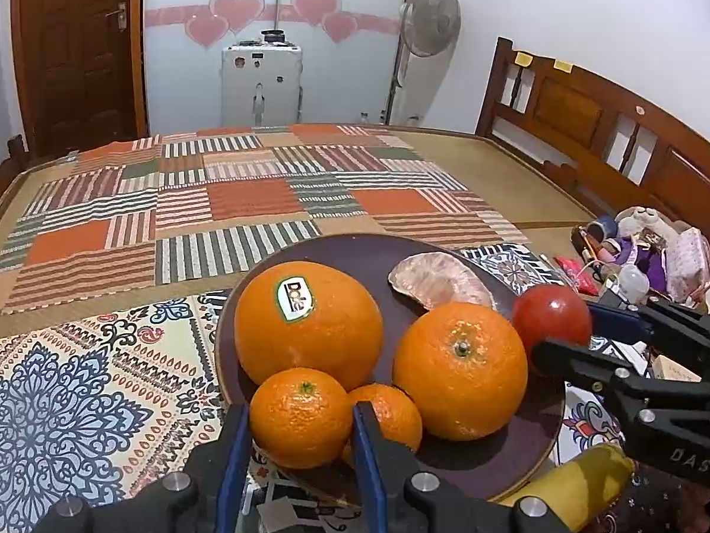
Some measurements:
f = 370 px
With the camera turning leftward, would whatever is at the centre of the current view leave the shot earlier or later than the dark plate at [488, 466]? Return JSON. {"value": "later"}
Would nudging the camera leftward bring the dark plate at [488, 466] closer to the middle of the view? Return JSON. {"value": "no"}
